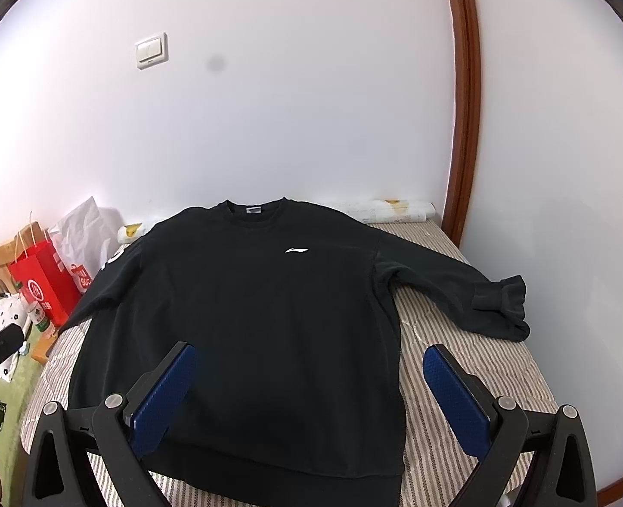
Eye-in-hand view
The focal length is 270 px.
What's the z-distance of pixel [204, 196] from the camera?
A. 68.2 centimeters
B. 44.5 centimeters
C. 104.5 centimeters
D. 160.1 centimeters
A
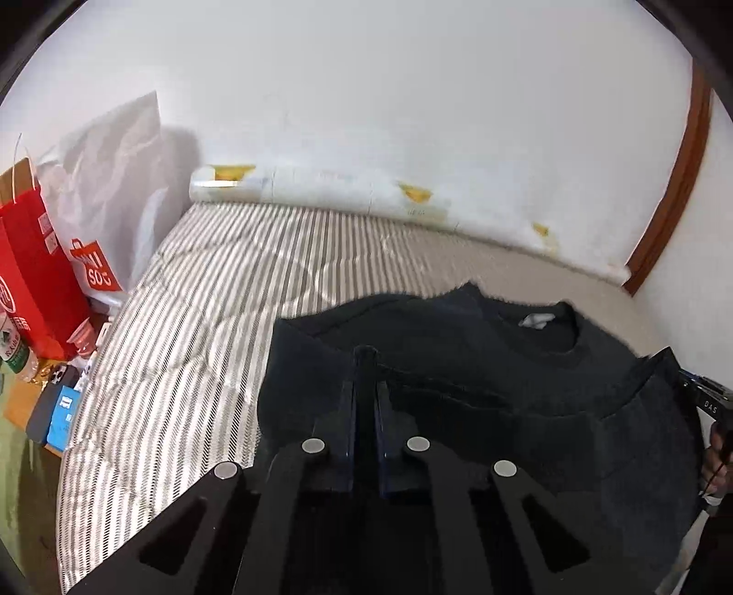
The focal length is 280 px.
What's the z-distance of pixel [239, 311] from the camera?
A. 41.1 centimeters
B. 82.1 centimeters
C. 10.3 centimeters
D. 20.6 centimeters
D
